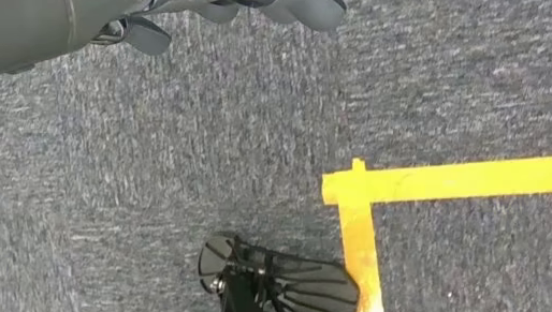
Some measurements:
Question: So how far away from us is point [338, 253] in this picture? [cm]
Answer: 50cm

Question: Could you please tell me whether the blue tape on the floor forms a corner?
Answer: It forms a corner, but it's yellow.

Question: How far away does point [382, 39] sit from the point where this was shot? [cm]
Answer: 48cm

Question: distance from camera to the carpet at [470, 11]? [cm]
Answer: 46cm

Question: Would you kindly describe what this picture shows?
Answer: A grey carpeted floor is seen from above, with yellow tape forming a corner at the right, a dark ribbed gripper-like part at the bottom and grey mechanical parts at the top left.

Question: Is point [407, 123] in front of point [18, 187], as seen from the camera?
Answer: yes

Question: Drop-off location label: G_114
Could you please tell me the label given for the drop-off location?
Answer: G_114

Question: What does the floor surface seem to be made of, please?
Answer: Woven carpet fabric

